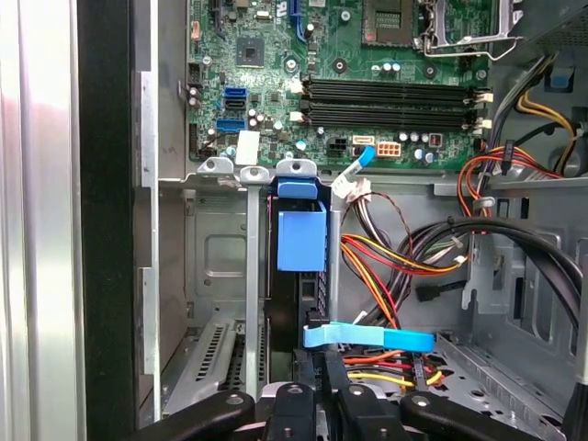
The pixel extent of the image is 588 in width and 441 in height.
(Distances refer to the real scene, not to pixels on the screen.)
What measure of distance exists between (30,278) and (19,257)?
20mm

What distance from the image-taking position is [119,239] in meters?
0.137

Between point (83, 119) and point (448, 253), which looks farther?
point (448, 253)

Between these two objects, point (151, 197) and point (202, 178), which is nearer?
point (151, 197)

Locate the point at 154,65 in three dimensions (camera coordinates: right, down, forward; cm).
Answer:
(-5.4, -6.2, 14.0)

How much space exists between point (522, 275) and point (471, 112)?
150mm

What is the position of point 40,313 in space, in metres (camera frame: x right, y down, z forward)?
(-0.218, 0.076, 0.309)

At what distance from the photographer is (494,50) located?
11.09 inches

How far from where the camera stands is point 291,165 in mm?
153

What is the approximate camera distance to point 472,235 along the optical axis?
0.864 ft

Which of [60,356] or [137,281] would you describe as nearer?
[137,281]

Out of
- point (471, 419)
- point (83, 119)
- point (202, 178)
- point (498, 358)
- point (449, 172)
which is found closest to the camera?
point (471, 419)

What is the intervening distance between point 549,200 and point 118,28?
0.838 feet

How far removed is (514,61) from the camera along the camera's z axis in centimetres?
30.1

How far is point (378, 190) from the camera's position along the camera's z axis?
311mm

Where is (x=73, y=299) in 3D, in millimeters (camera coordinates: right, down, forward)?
(-190, 64, 310)

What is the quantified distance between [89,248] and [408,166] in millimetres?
246

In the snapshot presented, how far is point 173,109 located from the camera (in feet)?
0.822

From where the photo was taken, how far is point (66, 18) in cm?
29.3

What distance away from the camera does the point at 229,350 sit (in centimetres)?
24.8

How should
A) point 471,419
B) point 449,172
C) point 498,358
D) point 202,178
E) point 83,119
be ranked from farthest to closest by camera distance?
point 449,172 > point 498,358 > point 202,178 > point 83,119 > point 471,419

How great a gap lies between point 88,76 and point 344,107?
7.84 inches

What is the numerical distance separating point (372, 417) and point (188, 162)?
24.5cm
